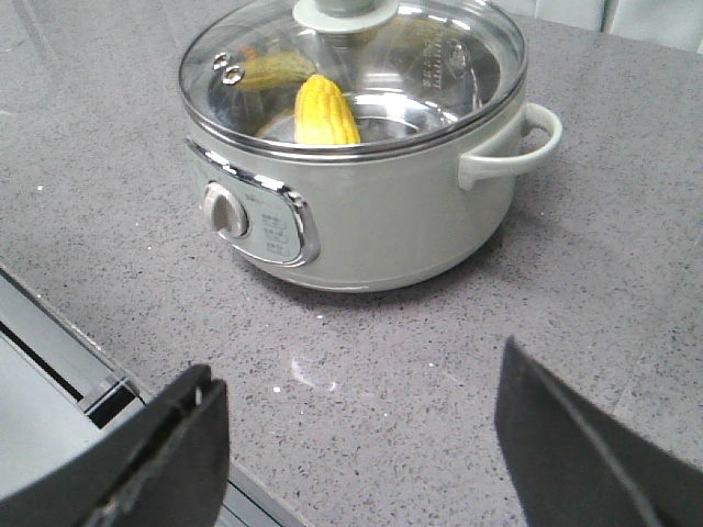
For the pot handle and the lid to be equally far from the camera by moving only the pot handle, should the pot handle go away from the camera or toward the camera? away from the camera
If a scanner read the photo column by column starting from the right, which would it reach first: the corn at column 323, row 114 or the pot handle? the pot handle
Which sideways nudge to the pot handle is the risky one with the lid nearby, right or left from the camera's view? left
